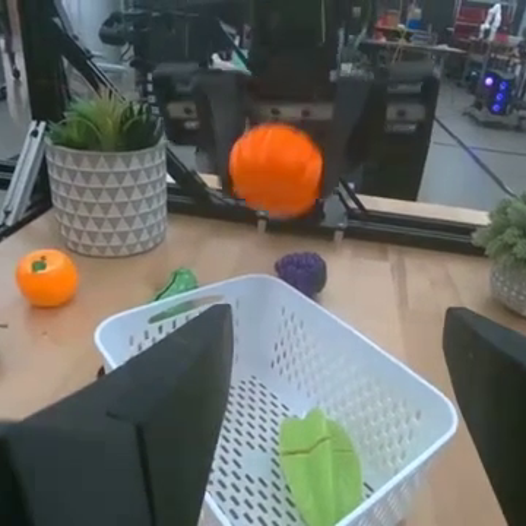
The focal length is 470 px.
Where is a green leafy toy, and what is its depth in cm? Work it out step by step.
Pixel: (319, 460)
Opposite edges: (284, 478), (358, 456)
Span in pixels = √((358 - 284)² + (478 - 456)²) = 77 px
Physical span ≈ 4.8 cm
Depth = focal length · physical span / span in pixels = 470 · 4.8 / 77 = 29.3 cm
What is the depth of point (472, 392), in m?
0.092
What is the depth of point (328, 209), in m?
0.693
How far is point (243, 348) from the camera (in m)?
0.403
